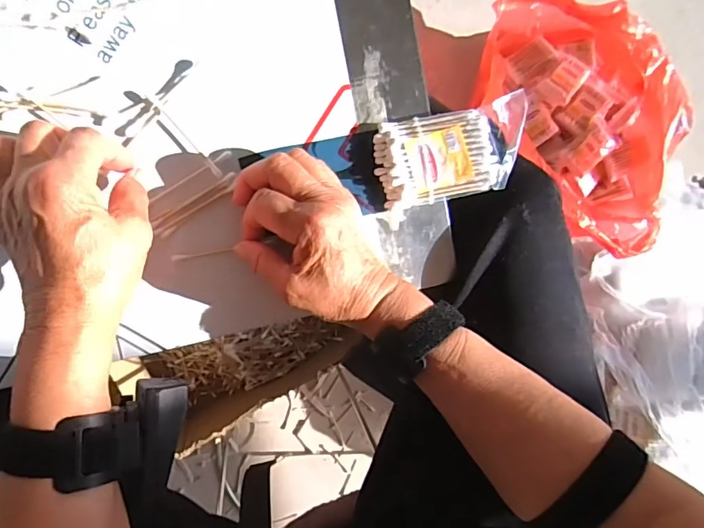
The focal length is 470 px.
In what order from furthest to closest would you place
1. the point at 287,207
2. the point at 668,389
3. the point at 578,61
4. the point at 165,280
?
1. the point at 578,61
2. the point at 668,389
3. the point at 165,280
4. the point at 287,207

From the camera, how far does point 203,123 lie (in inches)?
12.79

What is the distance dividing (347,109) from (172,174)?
5.29 inches

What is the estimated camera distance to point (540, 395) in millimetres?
284

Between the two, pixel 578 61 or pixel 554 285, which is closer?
pixel 554 285

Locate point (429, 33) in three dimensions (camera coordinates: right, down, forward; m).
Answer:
(0.135, -0.404, 0.830)

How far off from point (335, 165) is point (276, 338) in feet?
1.388

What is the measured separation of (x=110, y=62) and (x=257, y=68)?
0.324 ft

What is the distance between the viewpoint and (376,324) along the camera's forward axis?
31.1 centimetres

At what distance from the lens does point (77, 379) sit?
0.233m

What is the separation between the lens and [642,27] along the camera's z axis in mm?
689

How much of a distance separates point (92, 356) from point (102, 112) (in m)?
0.167

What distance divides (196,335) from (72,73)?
19.7cm

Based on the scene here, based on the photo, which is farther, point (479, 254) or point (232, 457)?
point (232, 457)

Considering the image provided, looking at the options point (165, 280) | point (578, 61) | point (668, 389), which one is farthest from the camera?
point (578, 61)

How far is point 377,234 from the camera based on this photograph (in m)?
0.358

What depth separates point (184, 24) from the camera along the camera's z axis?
1.043 feet

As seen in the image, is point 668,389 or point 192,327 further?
point 668,389

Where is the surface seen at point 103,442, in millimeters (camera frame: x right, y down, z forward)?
(-128, 92, 237)

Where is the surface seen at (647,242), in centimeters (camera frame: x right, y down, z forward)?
(41.6, -3.0, 68.3)

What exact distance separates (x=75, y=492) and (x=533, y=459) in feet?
0.801

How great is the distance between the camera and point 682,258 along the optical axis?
2.801 ft

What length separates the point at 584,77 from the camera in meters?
0.753
